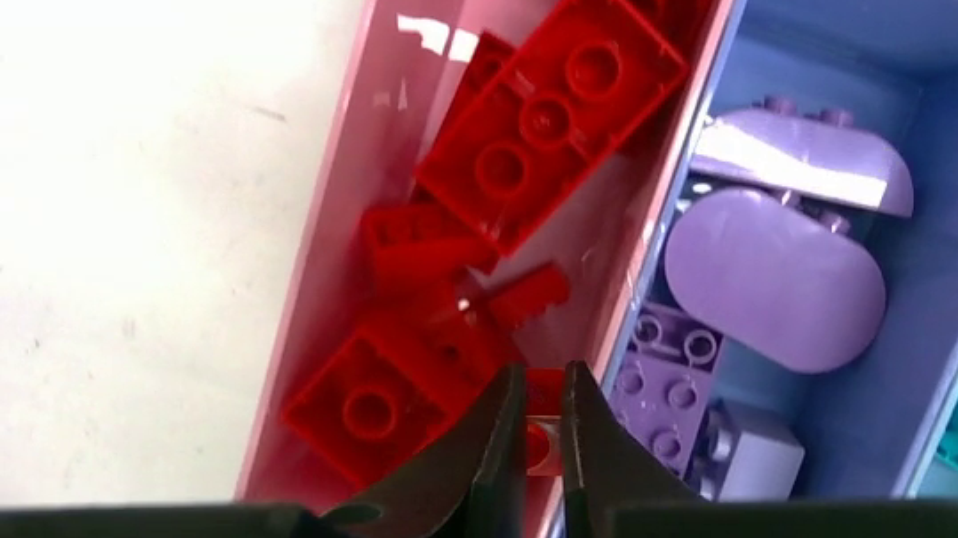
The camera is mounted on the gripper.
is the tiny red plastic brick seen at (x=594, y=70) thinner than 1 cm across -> nope
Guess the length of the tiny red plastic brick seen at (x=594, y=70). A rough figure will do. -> 6 cm
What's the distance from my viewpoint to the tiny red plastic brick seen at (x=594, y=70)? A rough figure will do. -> 16 cm
